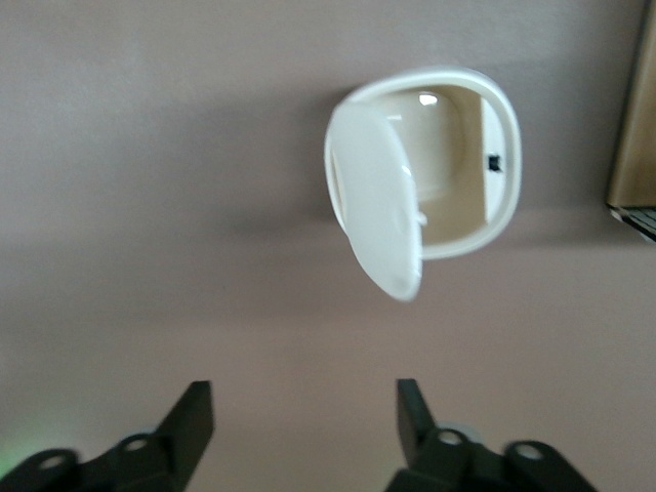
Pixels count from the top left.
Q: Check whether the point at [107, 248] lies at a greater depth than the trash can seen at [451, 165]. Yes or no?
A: Yes
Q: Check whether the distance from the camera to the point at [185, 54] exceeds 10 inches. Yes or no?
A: Yes
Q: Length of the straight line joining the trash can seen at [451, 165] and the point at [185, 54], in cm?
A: 29.0
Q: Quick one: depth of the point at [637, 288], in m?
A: 0.423
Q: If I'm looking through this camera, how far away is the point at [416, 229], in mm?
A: 205
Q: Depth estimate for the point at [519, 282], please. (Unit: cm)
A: 44.0
